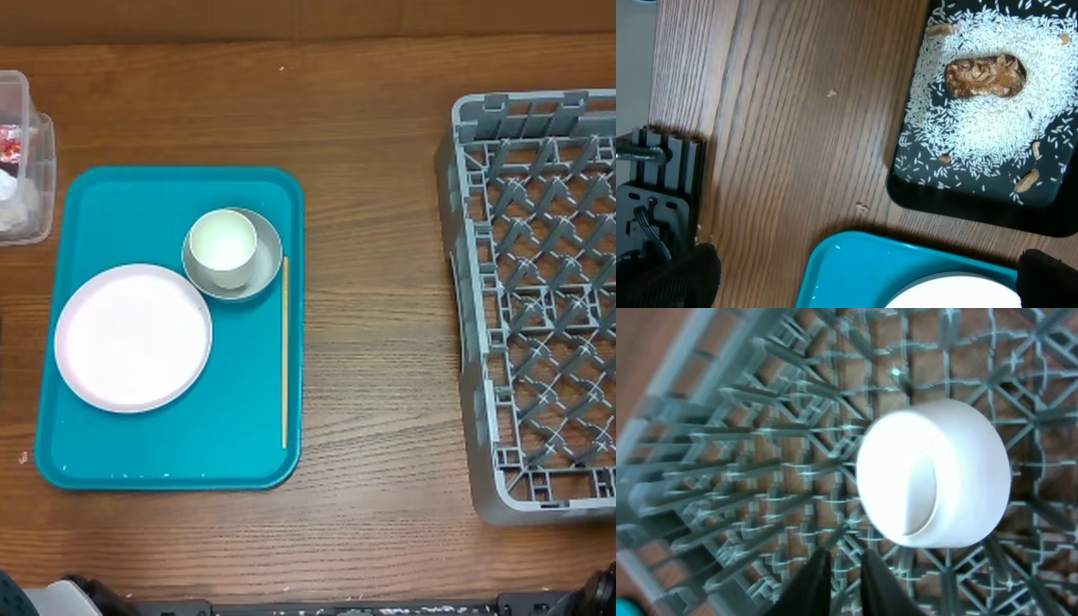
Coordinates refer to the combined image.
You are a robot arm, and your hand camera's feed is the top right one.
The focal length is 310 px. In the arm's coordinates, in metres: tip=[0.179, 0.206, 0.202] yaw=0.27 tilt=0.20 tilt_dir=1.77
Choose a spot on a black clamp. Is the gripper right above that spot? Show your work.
Black clamp: pixel (652, 193)
Going straight down, the gripper lands at: (865, 128)
Offset right in the picture ≈ -0.200 m
Offset up in the picture ≈ -0.061 m
Picture right, in the arm's axes = (cos(yaw), sin(yaw)) = (cos(0.27), sin(0.27)) = (0.964, 0.267)
Picture up, in the arm's axes = (-sin(yaw), cos(yaw)) = (-0.267, 0.964)
Move = offset right × picture right + offset up × picture up = -0.200 × (0.964, 0.267) + (-0.061) × (-0.267, 0.964) = (-0.177, -0.112) m
New position = tip + move = (0.179, 0.206) + (-0.177, -0.112) = (0.002, 0.094) m
Distance to move = √((-0.177)² + (-0.112)²) = 0.209 m
Lined up (within 0.02 m)? 0.209 ≥ 0.02, so no
